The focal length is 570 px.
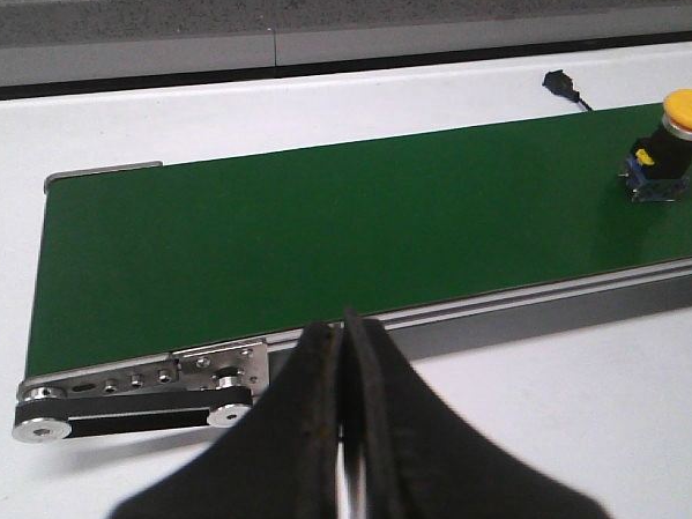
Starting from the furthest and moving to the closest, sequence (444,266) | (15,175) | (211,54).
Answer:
1. (211,54)
2. (15,175)
3. (444,266)

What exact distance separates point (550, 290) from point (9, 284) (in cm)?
37.7

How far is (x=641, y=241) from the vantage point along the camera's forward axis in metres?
0.379

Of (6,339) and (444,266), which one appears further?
(6,339)

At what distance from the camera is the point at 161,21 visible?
503mm

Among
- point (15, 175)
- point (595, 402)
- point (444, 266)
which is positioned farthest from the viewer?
point (15, 175)

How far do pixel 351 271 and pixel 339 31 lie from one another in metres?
0.307

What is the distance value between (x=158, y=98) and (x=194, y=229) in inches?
9.47

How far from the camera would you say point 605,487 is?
1.158ft

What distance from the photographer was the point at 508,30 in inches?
23.58

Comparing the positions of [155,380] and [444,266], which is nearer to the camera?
[155,380]

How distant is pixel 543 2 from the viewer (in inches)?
22.64

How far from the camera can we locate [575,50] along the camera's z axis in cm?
63.7

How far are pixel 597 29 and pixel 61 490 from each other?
25.90 inches

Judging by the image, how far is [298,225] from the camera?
37.4 cm

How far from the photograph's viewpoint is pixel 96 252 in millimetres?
354

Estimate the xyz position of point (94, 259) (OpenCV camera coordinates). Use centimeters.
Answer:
(-15.5, 0.0, 35.0)

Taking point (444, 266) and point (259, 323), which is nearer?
point (259, 323)

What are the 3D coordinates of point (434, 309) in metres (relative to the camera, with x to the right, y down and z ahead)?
(0.054, 0.030, 0.346)

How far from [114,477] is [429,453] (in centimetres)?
32.7

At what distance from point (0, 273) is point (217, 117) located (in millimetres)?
228

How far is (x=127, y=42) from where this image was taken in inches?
20.30

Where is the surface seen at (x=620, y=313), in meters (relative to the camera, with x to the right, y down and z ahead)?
(0.199, 0.039, 0.418)
